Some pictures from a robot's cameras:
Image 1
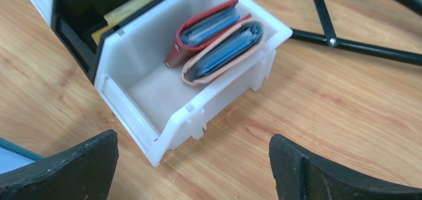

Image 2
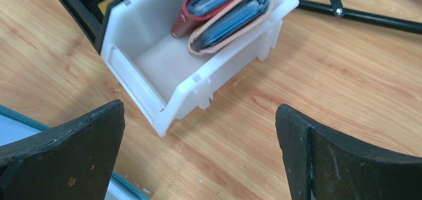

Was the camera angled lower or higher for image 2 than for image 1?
Lower.
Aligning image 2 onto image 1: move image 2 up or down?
Down.
